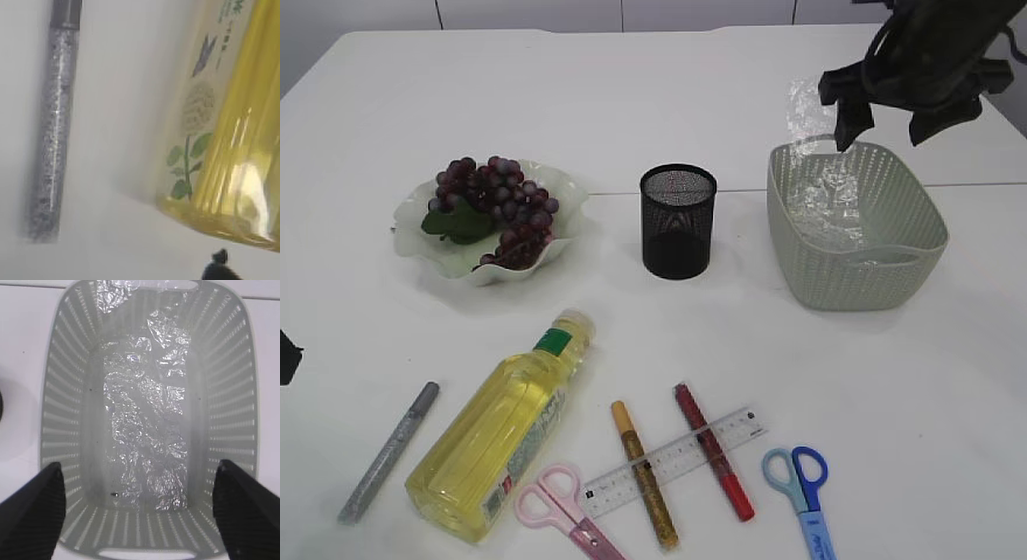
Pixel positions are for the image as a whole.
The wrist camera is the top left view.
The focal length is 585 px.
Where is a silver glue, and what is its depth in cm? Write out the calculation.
Pixel: (54, 113)
Endpoints: (41, 96), (72, 99)
Size in pixels = sqrt((72 - 41)^2 + (99 - 96)^2) = 31 px
Actual size: about 1.4 cm
Distance from the camera = focal length * actual size / size in pixels = 585 * 1.4 / 31 = 26.4 cm
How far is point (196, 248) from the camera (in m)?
0.292
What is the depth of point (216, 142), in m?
0.235
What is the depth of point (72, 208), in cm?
27.5
